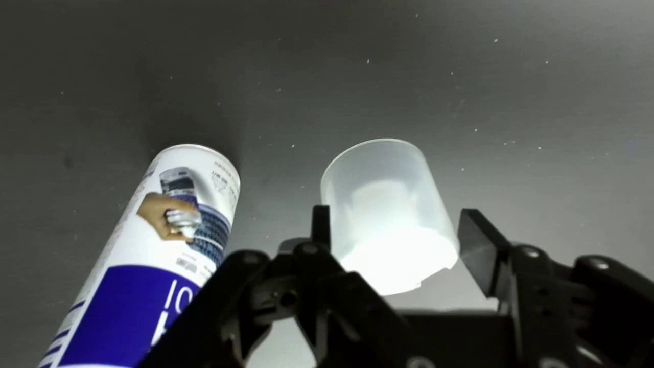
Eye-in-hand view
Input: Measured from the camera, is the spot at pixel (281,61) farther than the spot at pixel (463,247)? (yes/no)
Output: yes
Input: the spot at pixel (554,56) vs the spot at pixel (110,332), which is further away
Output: the spot at pixel (554,56)
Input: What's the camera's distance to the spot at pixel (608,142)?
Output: 25.8 cm
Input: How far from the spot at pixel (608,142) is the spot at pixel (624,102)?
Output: 3.1 cm
